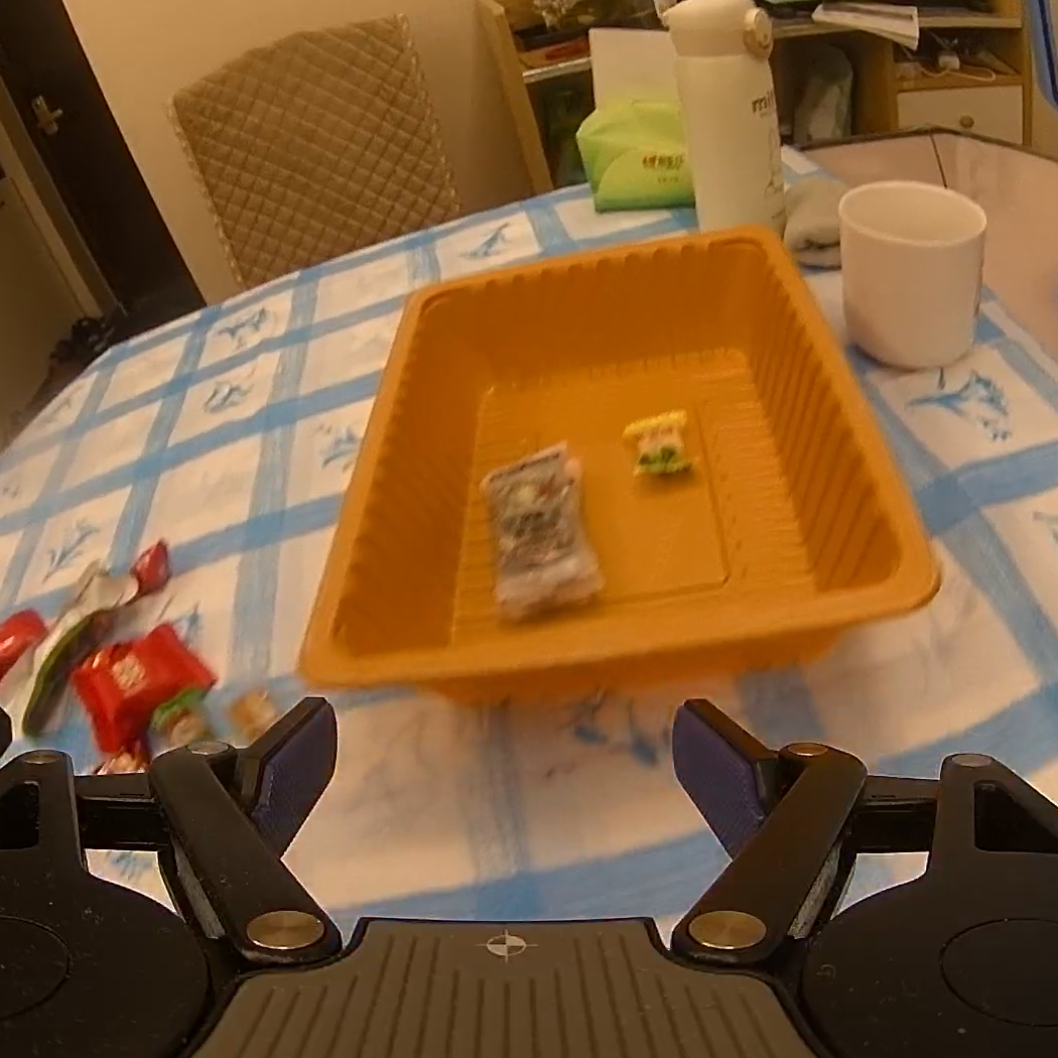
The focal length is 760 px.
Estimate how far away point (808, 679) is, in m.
0.27
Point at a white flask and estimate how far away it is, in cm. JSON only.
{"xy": [730, 108], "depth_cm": 42.9}
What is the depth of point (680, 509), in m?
0.34
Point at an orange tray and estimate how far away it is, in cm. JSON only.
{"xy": [397, 481], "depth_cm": 33.4}
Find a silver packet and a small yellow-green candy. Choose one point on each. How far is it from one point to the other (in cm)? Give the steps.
Silver packet: pixel (540, 531), depth ≈ 32.5 cm
Small yellow-green candy: pixel (661, 442), depth ≈ 35.7 cm
Gap across the image ≈ 7.4 cm
Depth gap = 35.7 − 32.5 = 3.2 cm
Distance = √(gap across the image² + depth gap²) = √(7.4² + 3.2²) = 8.1 cm
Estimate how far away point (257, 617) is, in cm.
36.9
